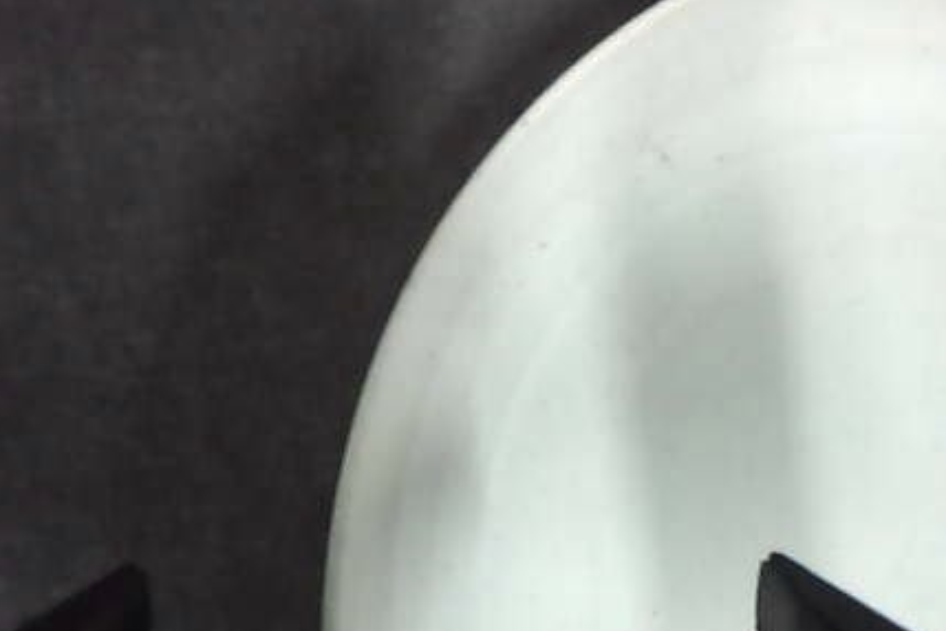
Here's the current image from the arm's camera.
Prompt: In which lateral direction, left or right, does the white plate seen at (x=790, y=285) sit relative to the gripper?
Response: right

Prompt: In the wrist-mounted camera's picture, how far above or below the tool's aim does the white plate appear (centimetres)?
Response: up: 2.3

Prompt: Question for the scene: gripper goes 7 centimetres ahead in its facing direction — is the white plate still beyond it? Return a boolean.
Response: False

